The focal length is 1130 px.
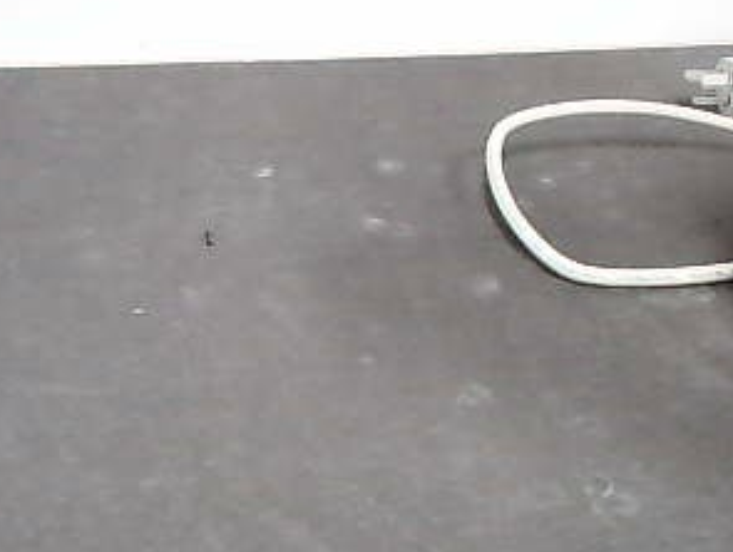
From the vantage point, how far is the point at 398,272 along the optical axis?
498 mm

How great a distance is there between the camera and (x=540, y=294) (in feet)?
1.565

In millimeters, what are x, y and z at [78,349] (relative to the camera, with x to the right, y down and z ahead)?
(-111, 28, 435)

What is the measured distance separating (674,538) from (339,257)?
22.5 centimetres

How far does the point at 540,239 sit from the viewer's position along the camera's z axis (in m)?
0.506

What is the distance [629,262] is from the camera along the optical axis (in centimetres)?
50.6

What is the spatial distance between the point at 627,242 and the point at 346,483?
0.226 m

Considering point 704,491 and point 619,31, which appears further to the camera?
point 619,31

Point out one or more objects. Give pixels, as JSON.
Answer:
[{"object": "white power cord", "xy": [617, 274]}]

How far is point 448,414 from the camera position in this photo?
1.295 feet

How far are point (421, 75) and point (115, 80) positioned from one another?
19.8cm

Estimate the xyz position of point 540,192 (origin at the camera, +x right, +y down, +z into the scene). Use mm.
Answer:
(88, -42, 579)

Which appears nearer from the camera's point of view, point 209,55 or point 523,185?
point 523,185

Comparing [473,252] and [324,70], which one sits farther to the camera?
[324,70]

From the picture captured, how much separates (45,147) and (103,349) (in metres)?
0.232

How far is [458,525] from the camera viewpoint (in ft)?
1.109

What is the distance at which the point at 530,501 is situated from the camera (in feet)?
1.142

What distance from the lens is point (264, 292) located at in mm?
480
